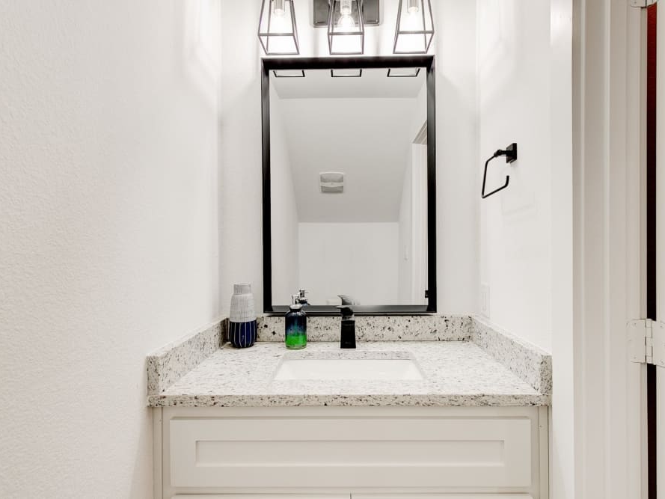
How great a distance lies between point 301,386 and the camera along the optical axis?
1.06 m

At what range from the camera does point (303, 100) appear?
1.59m

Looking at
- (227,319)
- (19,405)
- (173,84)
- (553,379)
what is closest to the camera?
(19,405)

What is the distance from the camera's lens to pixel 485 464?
3.29ft

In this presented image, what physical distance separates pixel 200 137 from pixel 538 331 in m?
1.14

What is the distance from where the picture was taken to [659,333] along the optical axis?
83cm

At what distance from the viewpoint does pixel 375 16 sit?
1.57 metres

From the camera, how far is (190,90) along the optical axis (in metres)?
1.27

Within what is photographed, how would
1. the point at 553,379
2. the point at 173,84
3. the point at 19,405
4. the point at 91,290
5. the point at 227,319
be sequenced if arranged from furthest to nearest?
the point at 227,319 > the point at 173,84 > the point at 553,379 > the point at 91,290 > the point at 19,405

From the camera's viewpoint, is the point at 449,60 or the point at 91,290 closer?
the point at 91,290

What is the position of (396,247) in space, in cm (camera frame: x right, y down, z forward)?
(24, -1, 159)

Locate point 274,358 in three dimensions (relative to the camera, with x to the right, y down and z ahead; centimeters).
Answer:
(-18, 34, 133)

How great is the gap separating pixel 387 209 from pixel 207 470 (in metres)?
1.02

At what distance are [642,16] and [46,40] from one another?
1098 millimetres

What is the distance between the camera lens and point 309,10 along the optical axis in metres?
1.60

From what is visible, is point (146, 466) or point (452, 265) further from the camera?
point (452, 265)

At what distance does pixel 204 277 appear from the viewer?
140 centimetres

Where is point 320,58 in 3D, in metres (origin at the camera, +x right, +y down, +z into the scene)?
(-0.04, -0.70, 1.56)

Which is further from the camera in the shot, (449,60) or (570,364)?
(449,60)

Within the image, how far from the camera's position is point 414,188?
1.58 m

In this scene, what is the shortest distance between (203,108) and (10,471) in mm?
1112

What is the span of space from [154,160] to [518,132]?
969 millimetres

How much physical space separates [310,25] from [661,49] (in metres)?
1.15
